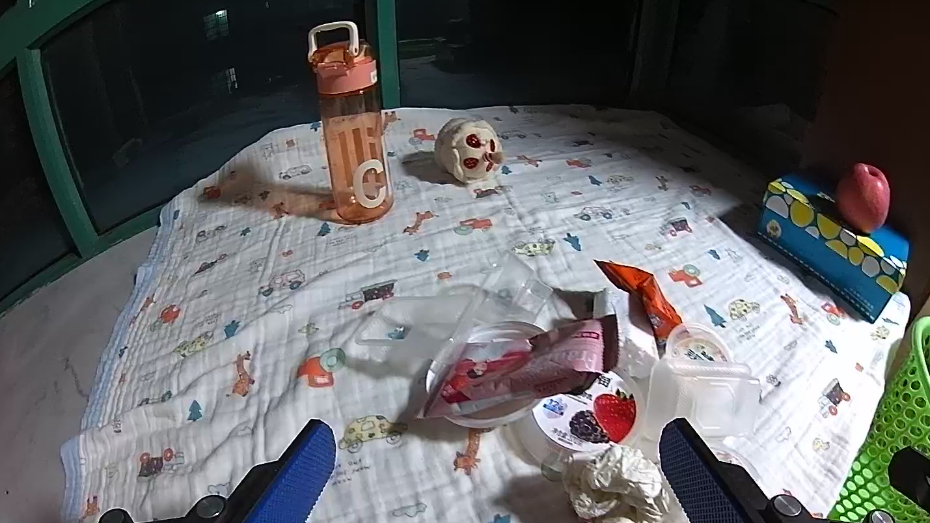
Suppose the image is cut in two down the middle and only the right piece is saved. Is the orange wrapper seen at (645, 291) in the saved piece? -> yes
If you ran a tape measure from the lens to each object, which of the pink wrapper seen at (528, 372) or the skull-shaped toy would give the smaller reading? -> the pink wrapper
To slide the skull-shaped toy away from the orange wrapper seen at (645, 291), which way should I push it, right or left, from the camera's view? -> left
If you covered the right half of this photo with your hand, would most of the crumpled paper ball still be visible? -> no
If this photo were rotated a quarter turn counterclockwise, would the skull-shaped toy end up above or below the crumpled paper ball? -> below
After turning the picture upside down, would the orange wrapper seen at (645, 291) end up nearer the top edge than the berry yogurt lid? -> no
